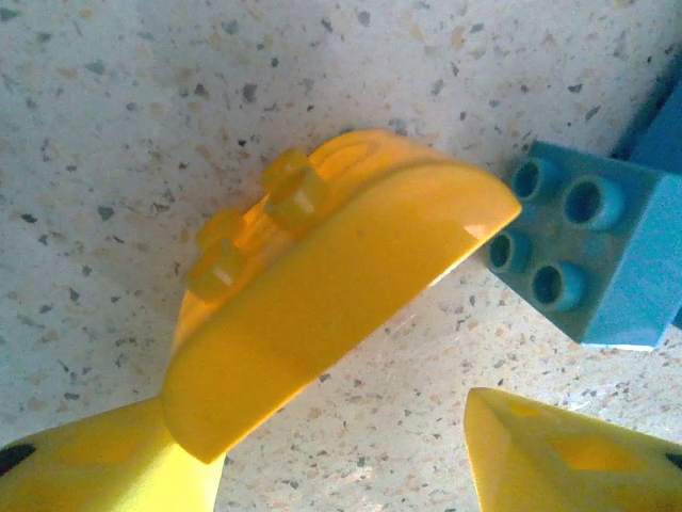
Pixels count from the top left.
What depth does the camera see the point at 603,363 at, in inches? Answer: 4.9 in
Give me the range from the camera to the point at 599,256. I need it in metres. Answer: 0.073 m
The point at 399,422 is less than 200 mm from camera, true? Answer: yes
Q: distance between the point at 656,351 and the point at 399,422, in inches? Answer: 3.4 in
